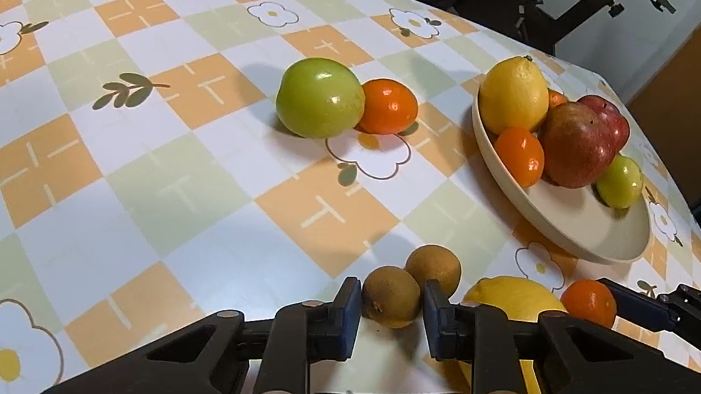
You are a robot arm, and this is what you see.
Query: Suppose something hits the green apple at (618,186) on the side opposite the green fruit at (321,100). Does the green apple move right or left in the image?
Result: Left.
Query: If the lemon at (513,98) were nudged slightly rightward in the image, would it get farther sideways from the green fruit at (321,100)?
Result: Yes.
Query: Suppose the green apple gets bumped rightward in the photo. Does that move it toward the centre?
Result: No.
Query: With pixel x growing to the right, is the x of the lemon minus the x of the orange at (390,109) negative or positive?
Result: Positive.
Query: To crop the lemon out of the photo while keeping the green apple, which edge should you trim from: bottom or top?
Result: Top.
Query: Would `dist(the green apple) > dist(the green fruit at (321,100))` evaluate to true, with dist measured from the camera?
Result: Yes.
